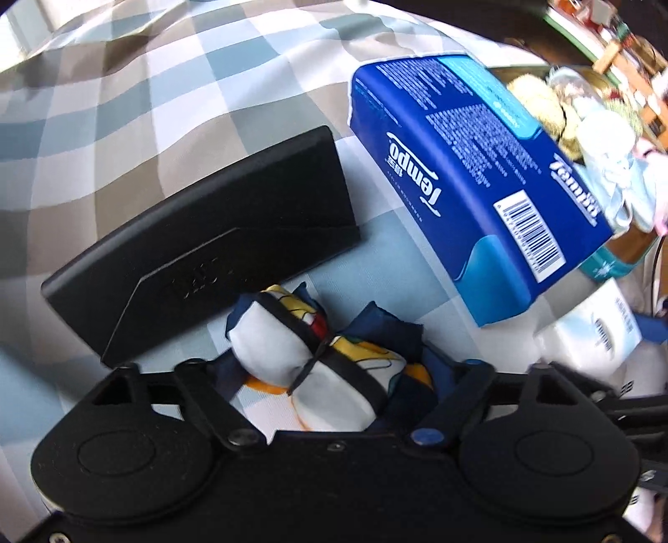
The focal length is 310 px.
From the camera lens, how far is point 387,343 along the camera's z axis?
12.3 centimetres

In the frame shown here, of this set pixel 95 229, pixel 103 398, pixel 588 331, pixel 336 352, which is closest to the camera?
pixel 103 398

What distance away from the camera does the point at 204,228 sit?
12.5cm

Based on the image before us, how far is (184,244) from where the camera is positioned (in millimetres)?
124

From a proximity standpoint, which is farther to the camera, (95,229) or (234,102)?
(234,102)

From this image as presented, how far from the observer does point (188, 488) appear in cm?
4.1

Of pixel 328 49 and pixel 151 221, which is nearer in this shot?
pixel 151 221

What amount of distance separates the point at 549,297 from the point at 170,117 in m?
0.304

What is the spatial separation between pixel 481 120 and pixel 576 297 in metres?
0.134

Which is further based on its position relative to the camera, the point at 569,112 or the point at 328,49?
the point at 328,49

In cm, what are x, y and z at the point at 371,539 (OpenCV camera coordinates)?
(0.5, 4.1, 3.5)

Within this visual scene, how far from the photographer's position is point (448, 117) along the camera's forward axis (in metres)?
0.132

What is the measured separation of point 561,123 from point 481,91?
8.5 centimetres

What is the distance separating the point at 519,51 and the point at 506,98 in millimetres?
269

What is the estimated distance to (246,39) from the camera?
0.240m

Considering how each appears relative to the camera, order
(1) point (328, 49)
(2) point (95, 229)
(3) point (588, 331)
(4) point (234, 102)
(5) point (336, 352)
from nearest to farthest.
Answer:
1. (5) point (336, 352)
2. (3) point (588, 331)
3. (2) point (95, 229)
4. (4) point (234, 102)
5. (1) point (328, 49)

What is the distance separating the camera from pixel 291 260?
0.153m

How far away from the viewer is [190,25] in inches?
9.90

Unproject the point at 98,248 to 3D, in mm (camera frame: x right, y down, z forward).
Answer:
(-105, -11, 108)

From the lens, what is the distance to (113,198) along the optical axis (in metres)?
0.178

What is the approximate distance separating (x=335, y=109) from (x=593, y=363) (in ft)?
0.774

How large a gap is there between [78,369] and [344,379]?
0.511ft

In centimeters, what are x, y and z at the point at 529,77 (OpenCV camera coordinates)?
(14.7, -14.9, 16.9)
